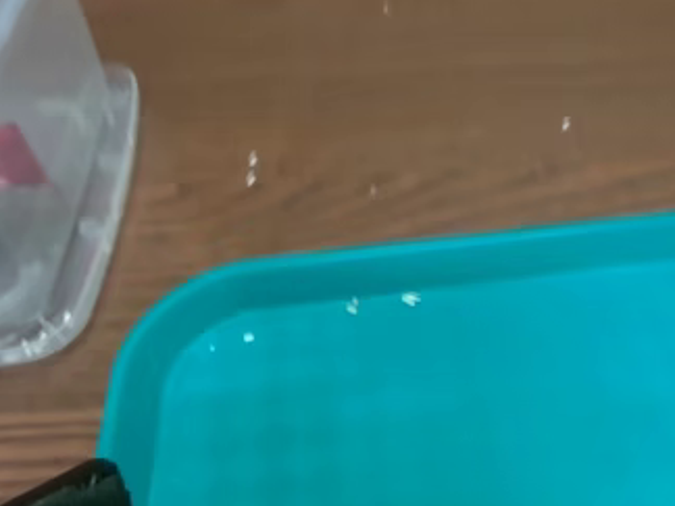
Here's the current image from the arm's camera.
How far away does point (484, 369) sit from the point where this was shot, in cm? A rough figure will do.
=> 25 centimetres
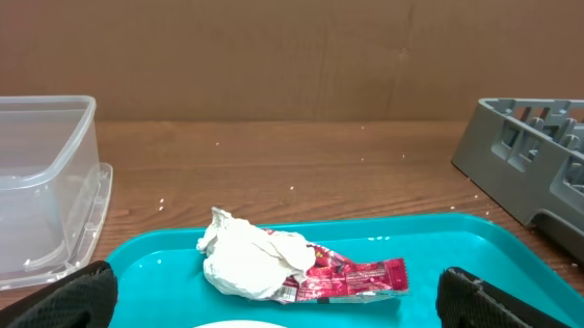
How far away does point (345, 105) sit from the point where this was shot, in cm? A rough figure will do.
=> 64 centimetres
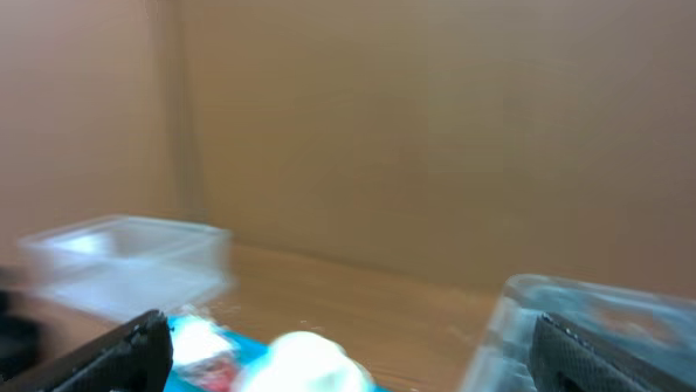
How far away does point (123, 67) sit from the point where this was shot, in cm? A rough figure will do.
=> 90 centimetres
